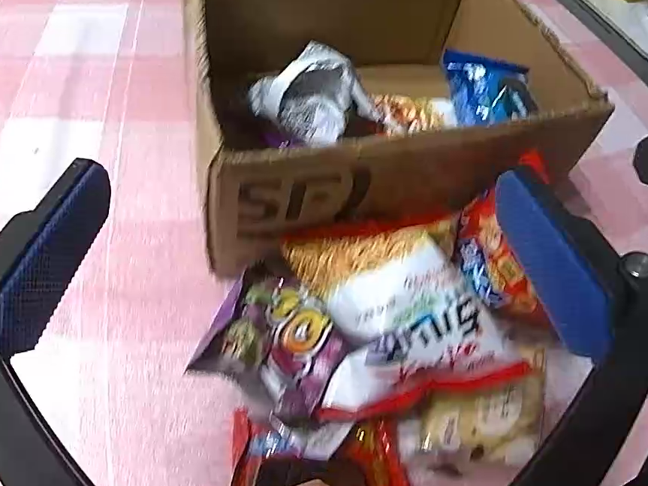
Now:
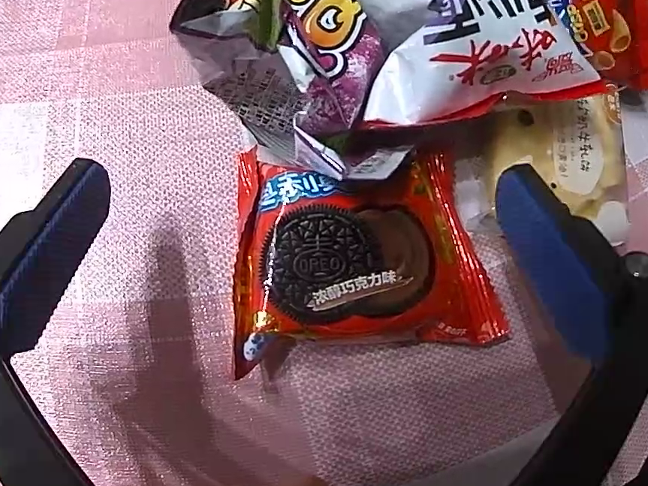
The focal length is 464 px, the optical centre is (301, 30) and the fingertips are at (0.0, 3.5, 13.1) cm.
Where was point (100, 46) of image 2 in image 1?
[120, 300]
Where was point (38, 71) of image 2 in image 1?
[68, 313]
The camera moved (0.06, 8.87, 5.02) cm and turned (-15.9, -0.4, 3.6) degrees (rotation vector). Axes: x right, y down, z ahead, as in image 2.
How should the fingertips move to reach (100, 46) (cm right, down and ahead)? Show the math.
In image 1: (120, 300)
Lens distortion: too large to triangulate
Estimated depth ~ 20.5 cm
Right of the camera ~ -9.5 cm
Down from the camera ~ 0.7 cm
Offset = (right, down, depth) - fingertips = (-9.5, 0.7, 20.5) - (0.0, 3.5, 13.1) = (-9.5, -2.8, 7.4) cm
Between the fingers? no
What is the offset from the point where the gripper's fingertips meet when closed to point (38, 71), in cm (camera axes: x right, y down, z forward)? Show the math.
In image 1: (68, 313)
Lens distortion: too large to triangulate
Estimated depth ~ 19.1 cm
Right of the camera ~ -12.3 cm
Down from the camera ~ 1.9 cm
Offset = (right, down, depth) - fingertips = (-12.3, 1.9, 19.1) - (0.0, 3.5, 13.1) = (-12.3, -1.6, 6.0) cm
Between the fingers? no
